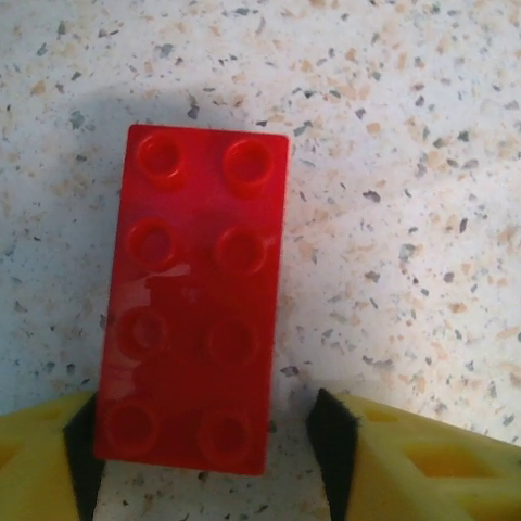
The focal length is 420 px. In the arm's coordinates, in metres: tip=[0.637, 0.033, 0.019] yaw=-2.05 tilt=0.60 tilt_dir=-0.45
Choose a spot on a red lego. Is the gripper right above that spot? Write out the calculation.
Red lego: pixel (190, 314)
Where the gripper would land: (211, 415)
Error right in the image ≈ -0.003 m
Error up in the image ≈ 0.022 m
Image right, in the arm's axes = (cos(yaw), sin(yaw)) = (cos(-2.05), sin(-2.05)) = (-0.461, -0.887)
Image up, in the arm's axes = (-sin(yaw), cos(yaw)) = (0.887, -0.461)
Move = error right · image right + error up · image up = -0.003 · (-0.461, -0.887) + 0.022 · (0.887, -0.461) = (0.021, -0.007) m
Goal = tip + move = (0.637, 0.033) + (0.021, -0.007) = (0.658, 0.026) m
Length of the move = √(0.021² + (-0.007)²) = 0.022 m
Lined up (within 0.02 m)? 0.022 ≥ 0.02, so no
